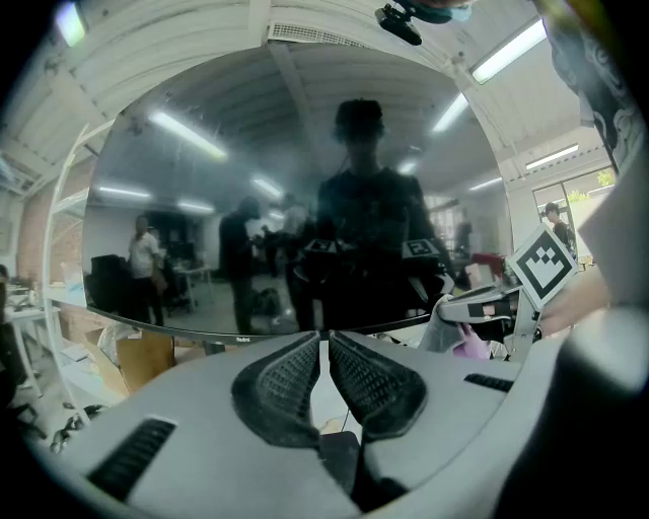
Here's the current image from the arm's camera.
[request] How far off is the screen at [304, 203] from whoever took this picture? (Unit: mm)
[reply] 212 mm
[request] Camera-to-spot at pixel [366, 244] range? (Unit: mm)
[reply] 206 mm
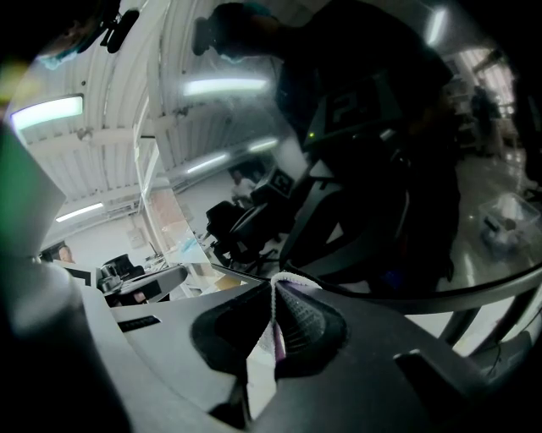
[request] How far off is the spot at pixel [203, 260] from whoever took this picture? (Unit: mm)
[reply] 363 mm
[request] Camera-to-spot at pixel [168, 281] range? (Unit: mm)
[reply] 138 mm
